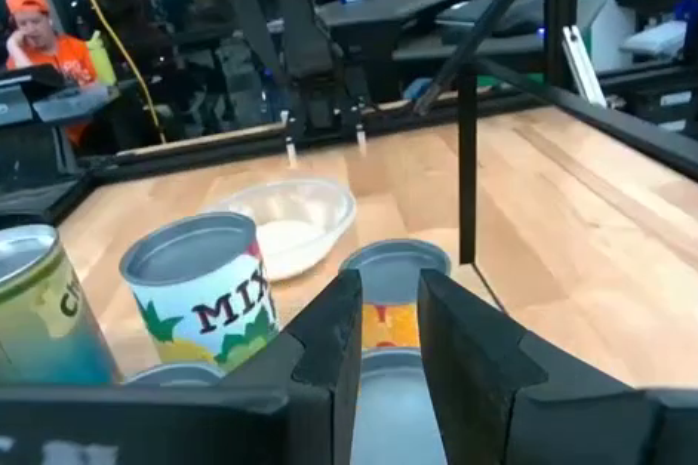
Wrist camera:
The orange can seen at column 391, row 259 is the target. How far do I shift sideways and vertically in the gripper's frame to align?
0.019 m right; 0.076 m down

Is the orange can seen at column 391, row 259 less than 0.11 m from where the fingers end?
no

